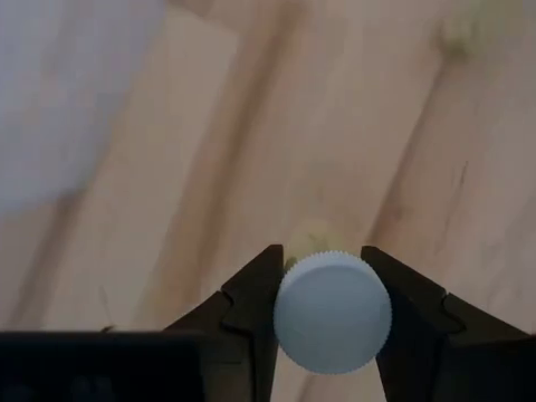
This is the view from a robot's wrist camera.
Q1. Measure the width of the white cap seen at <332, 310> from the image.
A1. Something like 2.5 cm.

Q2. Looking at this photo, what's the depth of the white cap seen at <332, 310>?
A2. 7.7 cm or so.

